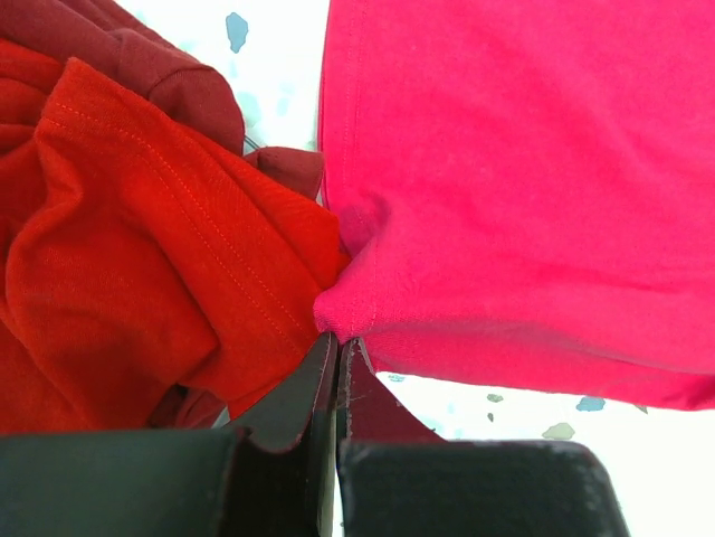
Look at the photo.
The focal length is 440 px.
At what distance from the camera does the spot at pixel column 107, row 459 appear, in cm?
3.2 centimeters
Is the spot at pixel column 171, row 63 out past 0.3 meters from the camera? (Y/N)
N
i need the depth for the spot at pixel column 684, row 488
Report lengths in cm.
27.4 centimeters
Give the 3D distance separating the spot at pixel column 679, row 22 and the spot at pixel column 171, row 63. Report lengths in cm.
27.0 centimeters
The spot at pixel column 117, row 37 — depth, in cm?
16.1 centimeters
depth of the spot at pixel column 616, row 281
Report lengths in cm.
25.7 centimeters
